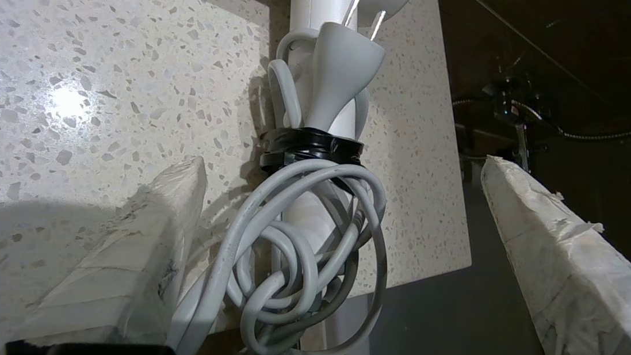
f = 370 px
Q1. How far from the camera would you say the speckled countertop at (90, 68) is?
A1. 14.3cm.

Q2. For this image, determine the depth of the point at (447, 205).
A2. 29.2cm.

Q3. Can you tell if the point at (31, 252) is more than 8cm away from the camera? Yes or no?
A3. Yes.

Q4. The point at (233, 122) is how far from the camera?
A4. 18.0cm.

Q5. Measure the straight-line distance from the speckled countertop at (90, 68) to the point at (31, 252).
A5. 7.2cm.

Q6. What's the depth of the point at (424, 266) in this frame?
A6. 26.1cm.

